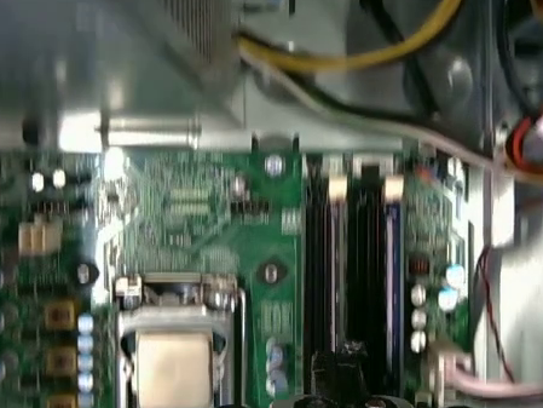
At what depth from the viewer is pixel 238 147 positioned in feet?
0.666

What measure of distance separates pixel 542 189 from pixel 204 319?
15.4 cm

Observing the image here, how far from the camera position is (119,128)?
0.661 ft

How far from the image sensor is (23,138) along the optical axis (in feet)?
0.674

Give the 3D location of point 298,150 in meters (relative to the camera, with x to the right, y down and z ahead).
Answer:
(0.011, -0.022, 0.196)

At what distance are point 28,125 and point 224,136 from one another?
0.078 meters

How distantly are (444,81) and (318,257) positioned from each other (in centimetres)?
9.3

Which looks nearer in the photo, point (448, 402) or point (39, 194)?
point (448, 402)

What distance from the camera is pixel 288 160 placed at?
0.195 meters

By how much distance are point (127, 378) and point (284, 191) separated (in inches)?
3.78

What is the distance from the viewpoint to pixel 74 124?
0.636ft

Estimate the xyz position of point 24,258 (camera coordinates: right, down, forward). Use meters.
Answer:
(-0.099, 0.022, 0.200)

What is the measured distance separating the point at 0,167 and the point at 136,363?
96 mm

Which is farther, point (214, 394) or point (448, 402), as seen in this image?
point (214, 394)

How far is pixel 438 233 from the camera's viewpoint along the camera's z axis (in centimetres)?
19.2

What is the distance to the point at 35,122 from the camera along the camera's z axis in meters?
0.190

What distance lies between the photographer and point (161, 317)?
0.636 ft

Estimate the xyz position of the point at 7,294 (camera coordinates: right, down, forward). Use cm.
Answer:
(-10.6, 3.6, 20.2)

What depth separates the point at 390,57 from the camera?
153mm

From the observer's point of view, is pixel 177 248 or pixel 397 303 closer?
pixel 397 303

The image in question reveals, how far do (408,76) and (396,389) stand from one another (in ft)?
0.415
